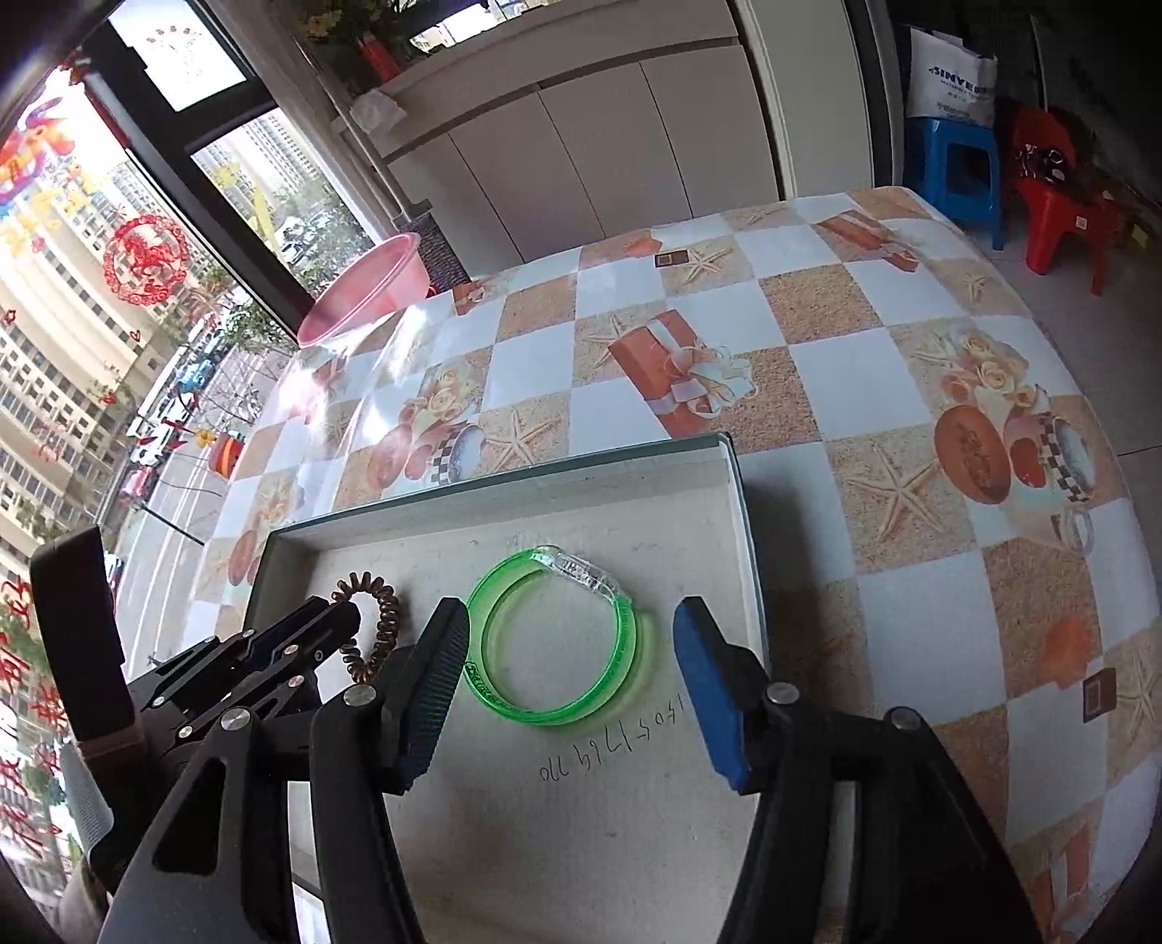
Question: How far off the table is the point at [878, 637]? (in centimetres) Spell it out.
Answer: zero centimetres

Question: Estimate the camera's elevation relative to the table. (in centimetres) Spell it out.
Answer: eighteen centimetres

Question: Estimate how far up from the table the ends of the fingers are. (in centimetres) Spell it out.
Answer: six centimetres

